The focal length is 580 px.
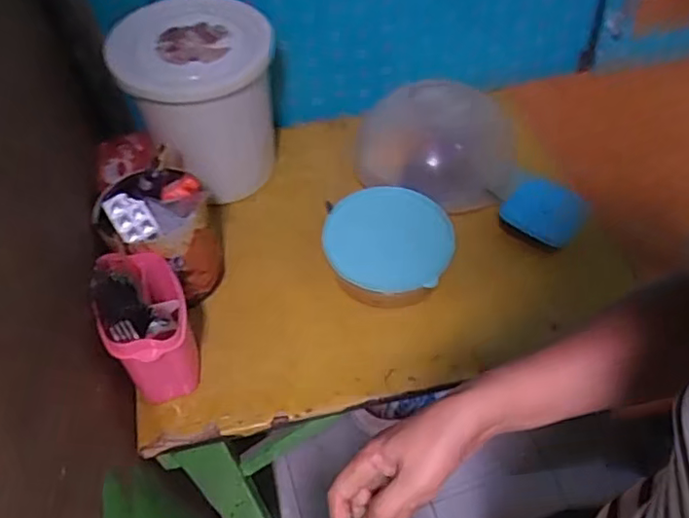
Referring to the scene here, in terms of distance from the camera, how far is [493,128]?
1.005 m

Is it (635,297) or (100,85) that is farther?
(100,85)

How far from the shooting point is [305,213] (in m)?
1.042

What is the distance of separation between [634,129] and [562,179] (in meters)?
0.223

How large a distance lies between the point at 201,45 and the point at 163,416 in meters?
0.544

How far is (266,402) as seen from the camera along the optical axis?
78.4 centimetres

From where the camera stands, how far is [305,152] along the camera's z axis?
1.071 m

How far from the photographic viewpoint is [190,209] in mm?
799

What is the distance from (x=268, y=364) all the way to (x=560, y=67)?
93.1cm

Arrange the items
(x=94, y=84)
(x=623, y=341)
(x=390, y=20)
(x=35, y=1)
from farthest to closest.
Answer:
(x=390, y=20) → (x=94, y=84) → (x=35, y=1) → (x=623, y=341)

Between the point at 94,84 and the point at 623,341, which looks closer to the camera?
the point at 623,341

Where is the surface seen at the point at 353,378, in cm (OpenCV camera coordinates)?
(1.3, 16.4, 80.6)

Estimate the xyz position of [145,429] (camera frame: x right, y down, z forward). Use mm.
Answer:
(-253, 217, 745)

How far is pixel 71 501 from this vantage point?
0.508 m

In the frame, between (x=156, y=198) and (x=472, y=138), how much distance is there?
1.809ft

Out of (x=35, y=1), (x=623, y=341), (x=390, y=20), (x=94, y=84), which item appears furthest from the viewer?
(x=390, y=20)

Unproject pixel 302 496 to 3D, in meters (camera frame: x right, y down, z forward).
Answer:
(-0.098, 0.549, 1.355)

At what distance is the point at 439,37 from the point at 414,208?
437 mm

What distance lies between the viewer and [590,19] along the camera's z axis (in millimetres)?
1217

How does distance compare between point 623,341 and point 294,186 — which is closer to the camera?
point 623,341

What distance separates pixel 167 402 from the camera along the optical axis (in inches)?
30.66

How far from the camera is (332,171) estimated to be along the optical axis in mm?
1086

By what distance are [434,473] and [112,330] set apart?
1.304ft
